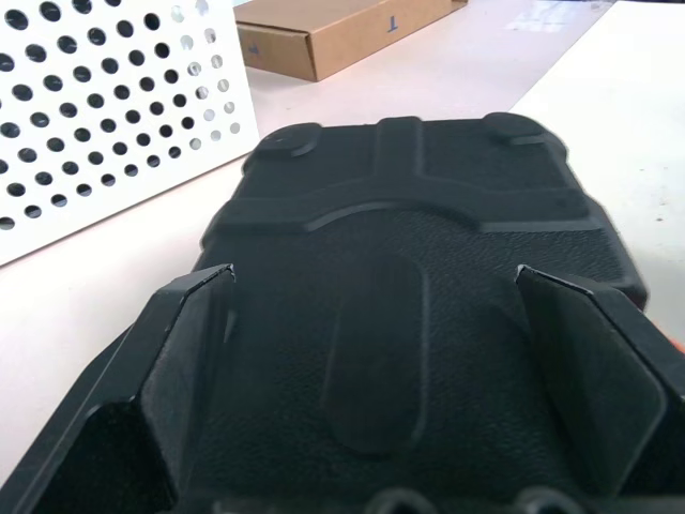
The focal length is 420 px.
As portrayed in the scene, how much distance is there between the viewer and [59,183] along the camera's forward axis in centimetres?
23.5

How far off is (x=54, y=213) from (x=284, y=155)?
16.2cm

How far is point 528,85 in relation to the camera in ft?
1.05

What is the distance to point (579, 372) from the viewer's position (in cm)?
7.5

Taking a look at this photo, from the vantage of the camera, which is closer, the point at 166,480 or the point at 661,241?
the point at 166,480

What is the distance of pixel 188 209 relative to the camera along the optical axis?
0.25 metres

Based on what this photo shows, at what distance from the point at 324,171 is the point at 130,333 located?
94 mm

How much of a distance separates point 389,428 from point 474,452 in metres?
0.02

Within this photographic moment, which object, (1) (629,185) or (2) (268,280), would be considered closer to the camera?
(2) (268,280)

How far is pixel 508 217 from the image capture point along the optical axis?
0.12 meters

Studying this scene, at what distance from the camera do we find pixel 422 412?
0.266ft

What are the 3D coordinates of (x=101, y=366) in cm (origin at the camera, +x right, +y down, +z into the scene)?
(-3.7, 1.7, 6.5)

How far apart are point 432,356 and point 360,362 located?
1.5cm

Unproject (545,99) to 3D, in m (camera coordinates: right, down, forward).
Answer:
(0.145, -0.115, 0.301)

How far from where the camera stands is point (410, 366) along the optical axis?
0.289 ft

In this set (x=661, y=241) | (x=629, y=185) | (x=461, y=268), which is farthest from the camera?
(x=629, y=185)

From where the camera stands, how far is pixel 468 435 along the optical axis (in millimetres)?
78

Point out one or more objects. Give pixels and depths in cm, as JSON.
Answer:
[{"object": "lid", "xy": [417, 205], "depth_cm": 12.4}]
